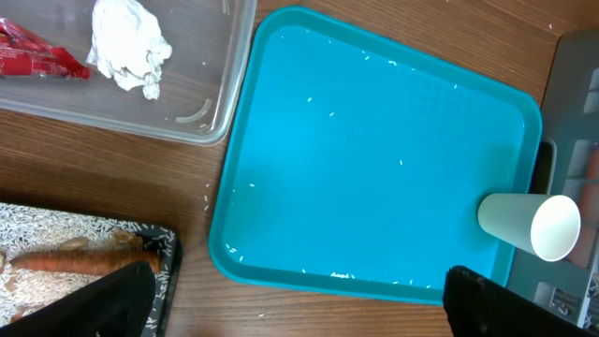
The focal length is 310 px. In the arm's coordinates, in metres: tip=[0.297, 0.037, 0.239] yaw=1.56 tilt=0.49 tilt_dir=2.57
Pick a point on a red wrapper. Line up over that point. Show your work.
Red wrapper: at (38, 56)
Spot straight below the gripper: (238, 189)
Error right in the image ≈ -0.164 m
Error up in the image ≈ 0.116 m
Image right, in the arm's axes = (cos(yaw), sin(yaw)) = (cos(1.56), sin(1.56)) = (0.011, 1.000)
Image up, in the arm's axes = (-sin(yaw), cos(yaw)) = (-1.000, 0.011)
Move = error right · image right + error up · image up = -0.164 · (0.011, 1.000) + 0.116 · (-1.000, 0.011) = (-0.118, -0.163) m
Target = tip + move = (0.297, 0.037) + (-0.118, -0.163) = (0.179, -0.126) m
Length of the move = √((-0.118)² + (-0.163)²) = 0.201 m
Lined up before moving (within 0.02 m)? 0.201 ≥ 0.02, so no
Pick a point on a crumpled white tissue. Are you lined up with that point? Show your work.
Crumpled white tissue: at (126, 42)
Spot straight below the gripper: (238, 189)
Error right in the image ≈ -0.096 m
Error up in the image ≈ 0.132 m
Image right, in the arm's axes = (cos(yaw), sin(yaw)) = (cos(1.56), sin(1.56)) = (0.011, 1.000)
Image up, in the arm's axes = (-sin(yaw), cos(yaw)) = (-1.000, 0.011)
Move = error right · image right + error up · image up = -0.096 · (0.011, 1.000) + 0.132 · (-1.000, 0.011) = (-0.133, -0.095) m
Target = tip + move = (0.297, 0.037) + (-0.133, -0.095) = (0.164, -0.058) m
Length of the move = √((-0.133)² + (-0.095)²) = 0.163 m
Lined up (within 0.02 m)? 0.163 ≥ 0.02, so no
